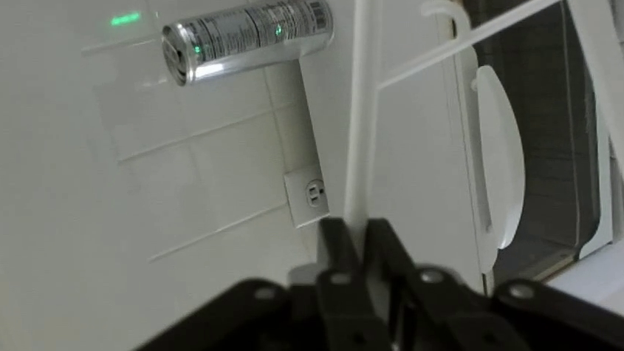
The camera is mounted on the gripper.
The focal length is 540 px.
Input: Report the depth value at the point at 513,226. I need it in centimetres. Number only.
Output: 44.8
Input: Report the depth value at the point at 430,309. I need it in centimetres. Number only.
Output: 11.5
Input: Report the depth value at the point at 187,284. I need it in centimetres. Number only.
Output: 60.3
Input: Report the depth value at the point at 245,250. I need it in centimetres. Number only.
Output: 63.6
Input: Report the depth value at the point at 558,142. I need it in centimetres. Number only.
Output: 54.0
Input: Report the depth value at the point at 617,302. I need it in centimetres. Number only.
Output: 61.7
